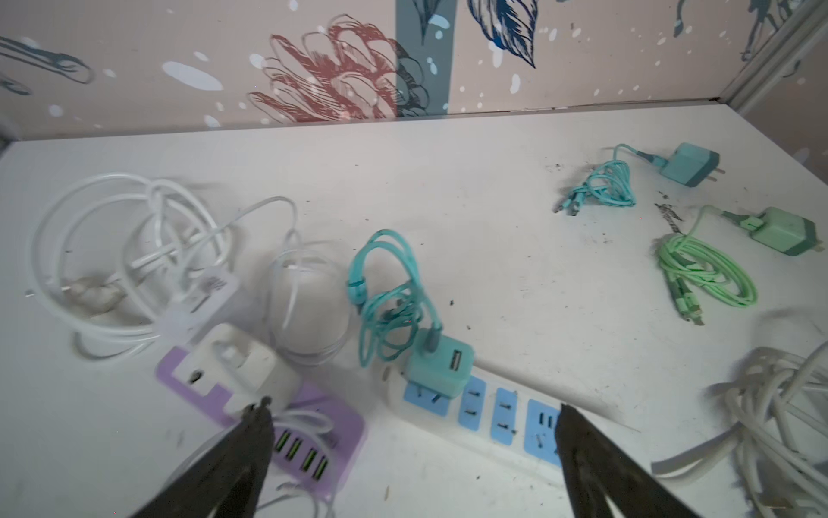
Q1. The gripper must shift which way to line up with the purple power strip seen at (323, 475), left or right? Answer in a sentence.
A1. To reach the purple power strip seen at (323, 475), the hand has to go left.

Q2. would 5.8 cm of forward travel leave the gripper short of the purple power strip seen at (323, 475)
Write 1 for yes and 0 for no.
A2. 0

Q3. Are you pointing at the white power strip seen at (496, 403) closely enough that the miss is under 5 cm? Write 1 for yes and 0 for no.
A3. 0

Q4. In which lateral direction, left or right, does the teal plug seen at (438, 367) sit relative to the gripper? Answer in a sentence.
A4. The side of the gripper that the teal plug seen at (438, 367) is on is the right.

Q5. Where does the purple power strip seen at (323, 475) lie vertically with respect to the gripper's line of approach, according to the wrist camera (cm)? Answer in a sentence.
A5. In end-effector coordinates, the vertical delta from the gripper's pointing axis to the purple power strip seen at (323, 475) is 11.6 cm down.

